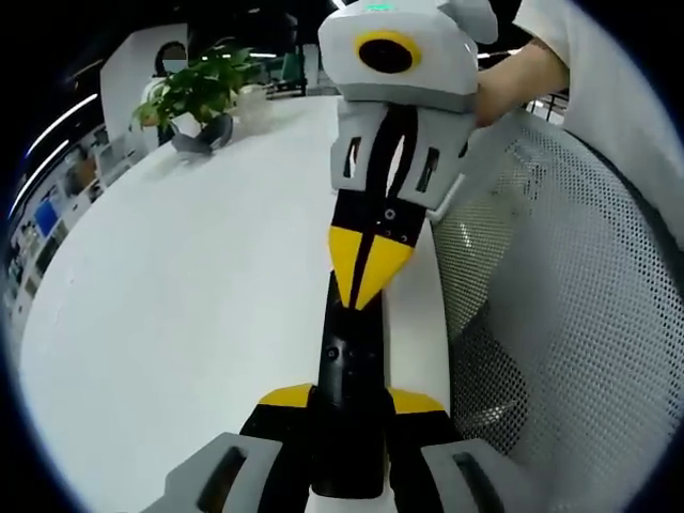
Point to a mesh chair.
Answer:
(556, 298)

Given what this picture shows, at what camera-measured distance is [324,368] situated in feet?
0.41

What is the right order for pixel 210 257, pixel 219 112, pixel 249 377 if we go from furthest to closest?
pixel 219 112, pixel 210 257, pixel 249 377

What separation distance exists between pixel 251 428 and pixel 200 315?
12.8 centimetres

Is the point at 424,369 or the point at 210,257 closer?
the point at 424,369

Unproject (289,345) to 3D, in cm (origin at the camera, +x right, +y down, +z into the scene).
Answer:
(-4.3, 4.7, 14.2)

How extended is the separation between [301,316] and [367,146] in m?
0.12

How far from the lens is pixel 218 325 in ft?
0.49

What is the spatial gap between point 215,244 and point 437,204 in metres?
0.21

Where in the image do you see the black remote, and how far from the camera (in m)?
(351, 363), 0.127 m

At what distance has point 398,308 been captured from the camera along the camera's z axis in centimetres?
16.3

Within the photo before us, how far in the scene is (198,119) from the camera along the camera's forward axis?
0.37 m

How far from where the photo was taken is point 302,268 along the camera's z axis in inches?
7.26

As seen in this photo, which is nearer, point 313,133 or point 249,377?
point 249,377

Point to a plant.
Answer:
(198, 91)

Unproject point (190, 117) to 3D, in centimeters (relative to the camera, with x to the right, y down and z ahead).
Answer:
(-41.8, -41.0, 35.5)

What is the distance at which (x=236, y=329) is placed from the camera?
5.80 inches

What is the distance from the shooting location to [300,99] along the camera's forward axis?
3.170 ft

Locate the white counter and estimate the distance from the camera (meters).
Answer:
[182,309], 0.153 meters

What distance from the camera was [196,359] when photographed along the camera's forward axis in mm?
128

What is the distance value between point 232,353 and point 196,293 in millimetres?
73
